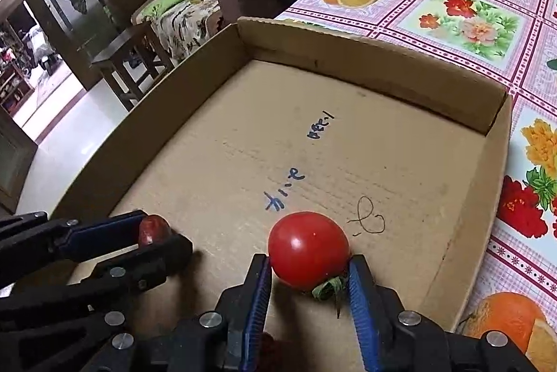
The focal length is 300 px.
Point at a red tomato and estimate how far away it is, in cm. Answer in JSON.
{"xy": [308, 249], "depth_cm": 10.7}
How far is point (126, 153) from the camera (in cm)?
17.8
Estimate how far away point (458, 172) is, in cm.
14.7
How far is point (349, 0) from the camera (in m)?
0.259
